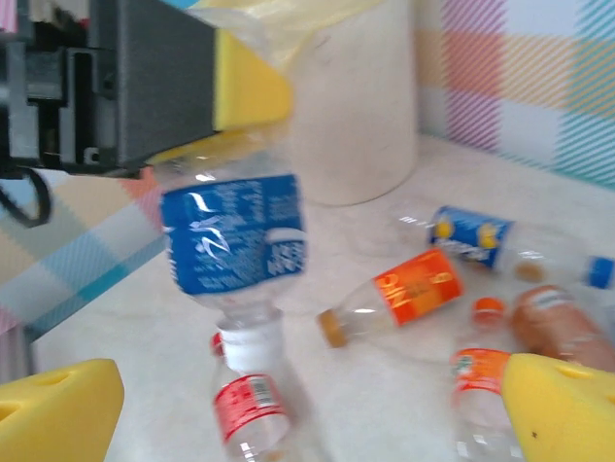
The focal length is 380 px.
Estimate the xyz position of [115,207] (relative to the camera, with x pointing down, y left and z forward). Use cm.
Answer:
(-3.9, 32.3, 63.6)

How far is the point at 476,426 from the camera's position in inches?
11.37

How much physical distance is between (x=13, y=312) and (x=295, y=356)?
19.62 inches

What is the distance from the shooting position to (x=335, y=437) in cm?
35.9

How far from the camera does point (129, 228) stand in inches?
26.21

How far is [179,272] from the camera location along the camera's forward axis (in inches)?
6.51

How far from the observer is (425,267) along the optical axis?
39.1 centimetres

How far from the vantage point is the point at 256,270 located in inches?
6.37

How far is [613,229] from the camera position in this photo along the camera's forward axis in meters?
0.429

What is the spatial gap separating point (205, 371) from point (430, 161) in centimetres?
45.0

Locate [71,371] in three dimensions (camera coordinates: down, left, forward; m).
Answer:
(0.031, 0.052, 0.082)

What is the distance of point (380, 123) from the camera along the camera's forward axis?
500mm

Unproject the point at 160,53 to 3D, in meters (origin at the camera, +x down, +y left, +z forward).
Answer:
(-0.060, 0.050, 0.129)

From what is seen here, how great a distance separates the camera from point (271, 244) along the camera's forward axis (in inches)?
6.51

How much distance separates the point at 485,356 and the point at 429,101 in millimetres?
460

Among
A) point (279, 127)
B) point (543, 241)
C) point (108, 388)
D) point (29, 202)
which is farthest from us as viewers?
point (29, 202)

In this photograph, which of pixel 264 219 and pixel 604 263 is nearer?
pixel 264 219

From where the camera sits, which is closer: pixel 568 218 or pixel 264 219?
pixel 264 219

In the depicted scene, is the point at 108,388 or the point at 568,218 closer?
the point at 108,388

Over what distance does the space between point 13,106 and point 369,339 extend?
0.374 metres

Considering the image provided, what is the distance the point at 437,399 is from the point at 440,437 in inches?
1.31

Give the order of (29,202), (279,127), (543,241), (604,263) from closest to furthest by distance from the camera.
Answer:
(279,127), (604,263), (543,241), (29,202)

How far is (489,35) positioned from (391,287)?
1.190ft
